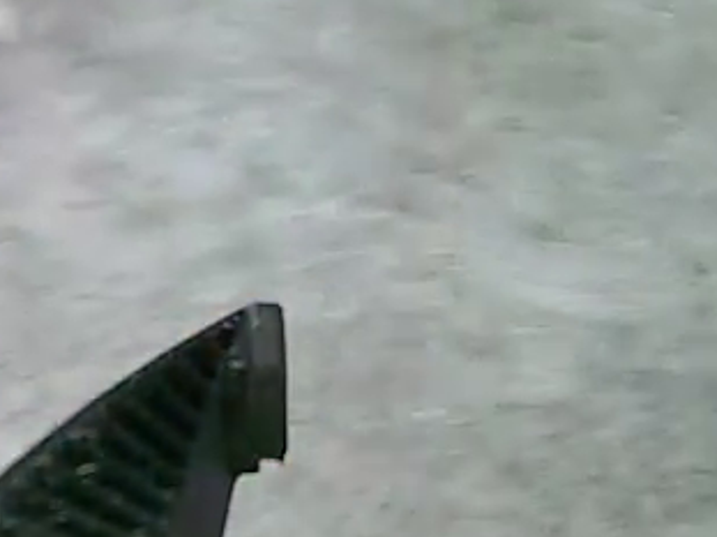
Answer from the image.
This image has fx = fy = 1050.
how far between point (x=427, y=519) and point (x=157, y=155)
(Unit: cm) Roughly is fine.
8 cm.

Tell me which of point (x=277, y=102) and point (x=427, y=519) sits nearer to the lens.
Point (x=277, y=102).

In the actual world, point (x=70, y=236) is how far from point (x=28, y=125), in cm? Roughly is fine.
2 cm.

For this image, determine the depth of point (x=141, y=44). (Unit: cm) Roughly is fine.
15 cm.

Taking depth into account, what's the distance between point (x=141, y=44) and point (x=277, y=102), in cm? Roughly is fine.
2 cm.

